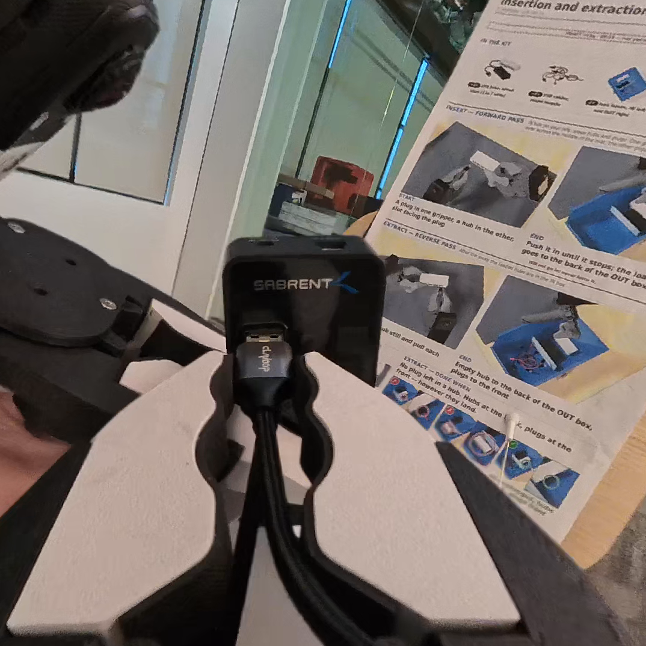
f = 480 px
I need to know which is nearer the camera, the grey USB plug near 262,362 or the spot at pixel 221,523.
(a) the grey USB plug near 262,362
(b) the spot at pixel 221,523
(b)
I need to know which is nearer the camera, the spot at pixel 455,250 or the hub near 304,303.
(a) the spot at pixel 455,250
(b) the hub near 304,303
(b)
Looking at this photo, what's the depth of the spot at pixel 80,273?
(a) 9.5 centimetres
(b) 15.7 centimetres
(b)
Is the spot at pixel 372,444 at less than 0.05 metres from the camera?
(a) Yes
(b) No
(b)
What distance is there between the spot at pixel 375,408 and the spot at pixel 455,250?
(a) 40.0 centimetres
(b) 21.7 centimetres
(a)
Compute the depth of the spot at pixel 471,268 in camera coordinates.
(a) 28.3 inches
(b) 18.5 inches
(b)
